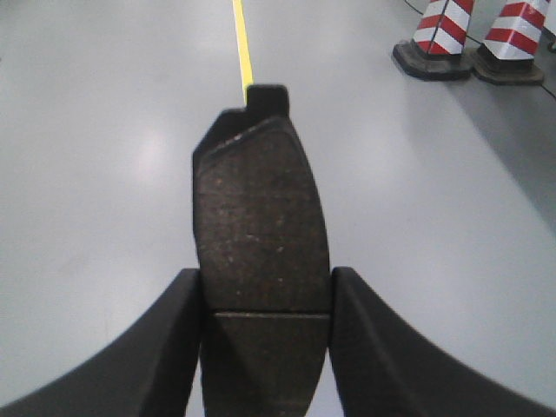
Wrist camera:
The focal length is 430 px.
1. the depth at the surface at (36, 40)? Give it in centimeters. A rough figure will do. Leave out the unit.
226
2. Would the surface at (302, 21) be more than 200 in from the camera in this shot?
No.
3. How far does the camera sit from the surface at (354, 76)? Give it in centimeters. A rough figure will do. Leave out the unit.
220
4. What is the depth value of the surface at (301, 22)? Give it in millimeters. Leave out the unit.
2631
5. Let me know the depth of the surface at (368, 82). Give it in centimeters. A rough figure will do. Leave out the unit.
217
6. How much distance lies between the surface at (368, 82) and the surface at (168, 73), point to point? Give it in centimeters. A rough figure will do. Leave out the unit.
100
